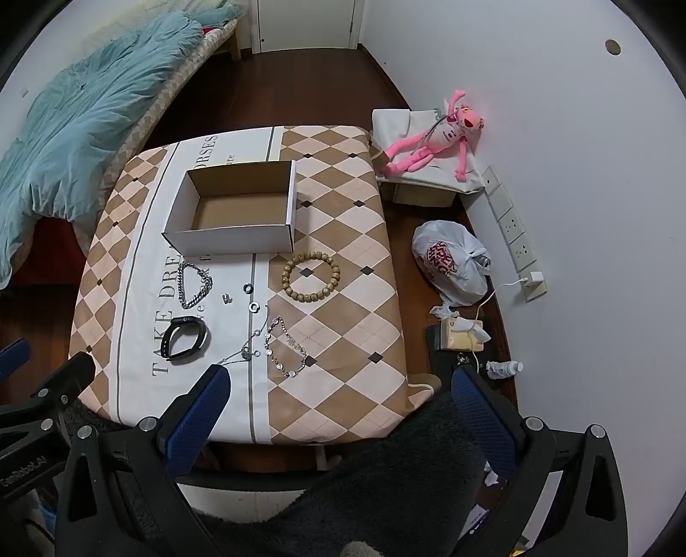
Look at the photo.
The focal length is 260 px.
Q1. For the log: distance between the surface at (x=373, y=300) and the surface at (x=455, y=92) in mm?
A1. About 854 millimetres

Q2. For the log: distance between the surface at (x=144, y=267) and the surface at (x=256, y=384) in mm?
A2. About 268 millimetres

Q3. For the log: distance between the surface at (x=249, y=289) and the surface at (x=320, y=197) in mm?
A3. About 188 millimetres

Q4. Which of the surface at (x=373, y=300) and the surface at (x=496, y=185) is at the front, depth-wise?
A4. The surface at (x=373, y=300)

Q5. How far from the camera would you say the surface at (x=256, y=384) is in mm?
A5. About 307 millimetres

